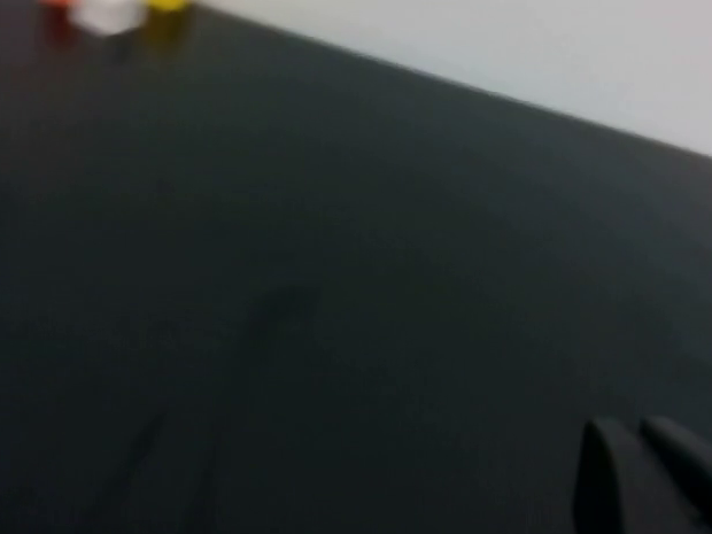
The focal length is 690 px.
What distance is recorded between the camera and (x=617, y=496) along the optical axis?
3.69 inches

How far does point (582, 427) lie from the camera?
0.35 meters

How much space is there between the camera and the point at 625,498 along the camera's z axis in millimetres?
90

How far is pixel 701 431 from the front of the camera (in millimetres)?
380

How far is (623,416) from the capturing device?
0.37 metres

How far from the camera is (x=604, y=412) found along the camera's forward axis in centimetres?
36.4
